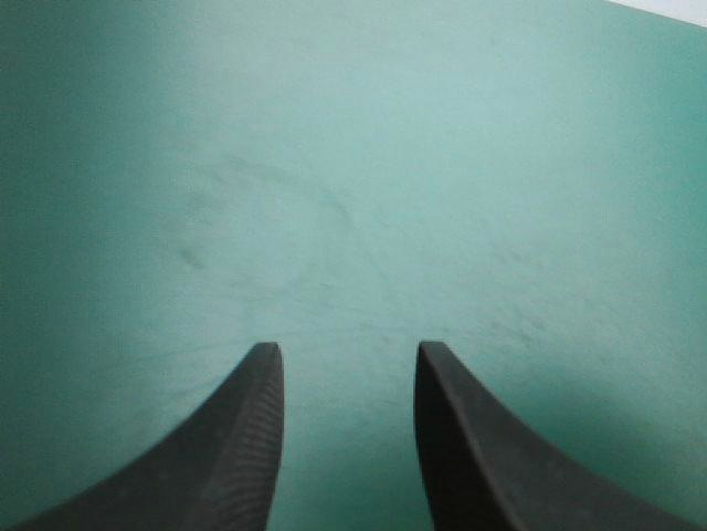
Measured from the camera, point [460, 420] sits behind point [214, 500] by 2.1 centimeters.
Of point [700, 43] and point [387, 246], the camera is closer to point [387, 246].
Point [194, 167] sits 30.1 centimeters from the camera.
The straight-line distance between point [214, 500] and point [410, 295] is 25.6 centimeters.
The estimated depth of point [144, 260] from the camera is 27.0 centimeters.
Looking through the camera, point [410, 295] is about 31.5 centimeters away.
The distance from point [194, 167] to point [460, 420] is 24.8 centimeters.
